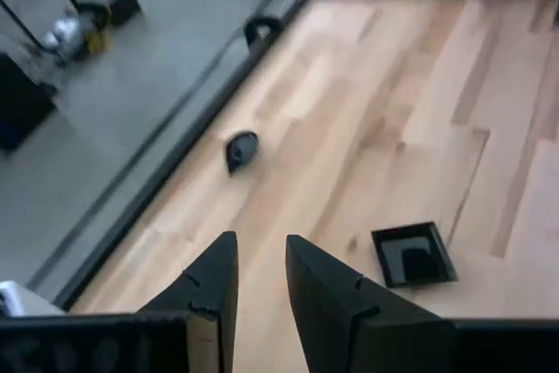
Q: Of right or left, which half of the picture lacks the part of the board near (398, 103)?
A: Left
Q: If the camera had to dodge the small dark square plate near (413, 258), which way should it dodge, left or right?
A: Left
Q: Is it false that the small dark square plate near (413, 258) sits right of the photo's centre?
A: No
